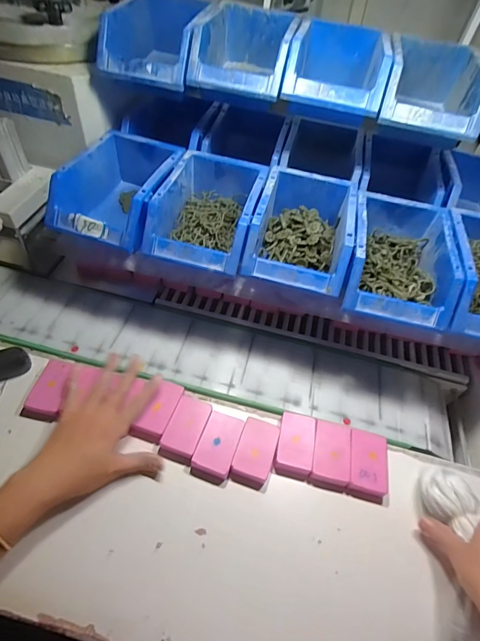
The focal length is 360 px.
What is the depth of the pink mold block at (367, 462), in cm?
43.8
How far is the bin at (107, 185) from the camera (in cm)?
49.9
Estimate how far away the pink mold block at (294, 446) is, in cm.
44.4
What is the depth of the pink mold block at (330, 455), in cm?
44.1
